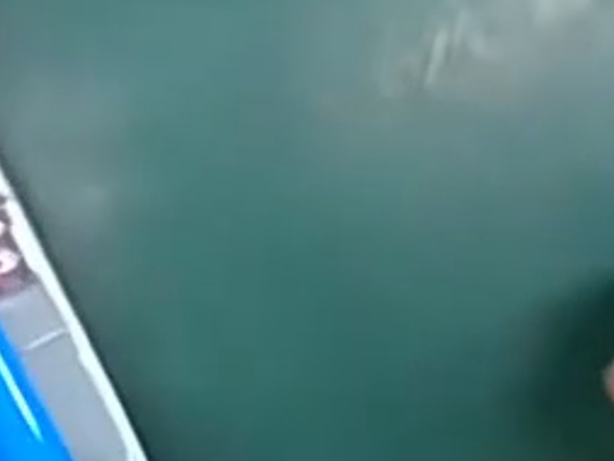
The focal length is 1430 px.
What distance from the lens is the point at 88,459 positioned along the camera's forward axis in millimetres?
278

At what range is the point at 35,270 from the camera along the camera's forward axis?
270 millimetres

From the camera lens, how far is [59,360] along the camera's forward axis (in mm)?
275

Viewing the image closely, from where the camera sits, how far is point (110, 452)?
0.912 feet

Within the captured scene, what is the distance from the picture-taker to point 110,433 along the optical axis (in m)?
0.277

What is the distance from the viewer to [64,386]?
0.276m

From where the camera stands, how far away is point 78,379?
27.7 centimetres

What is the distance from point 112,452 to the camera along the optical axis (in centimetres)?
27.8
